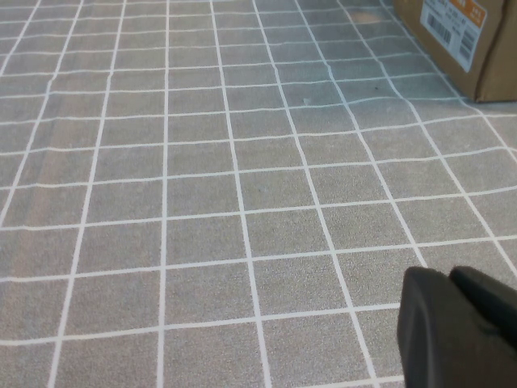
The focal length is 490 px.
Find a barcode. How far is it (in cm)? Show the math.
Pixel: (467, 40)
Edge pixels: (464, 57), (470, 31)
Apparent size = sqrt((470 - 464)^2 + (57 - 31)^2) = 27 px
Real size: about 2.1 cm
Depth = focal length * real size / apparent size = 490 * 2.1 / 27 = 38.1 cm
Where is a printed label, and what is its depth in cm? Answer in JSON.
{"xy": [455, 22], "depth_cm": 41.1}
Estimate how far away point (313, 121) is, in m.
0.383
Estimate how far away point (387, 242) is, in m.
0.289
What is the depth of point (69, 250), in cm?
28.5
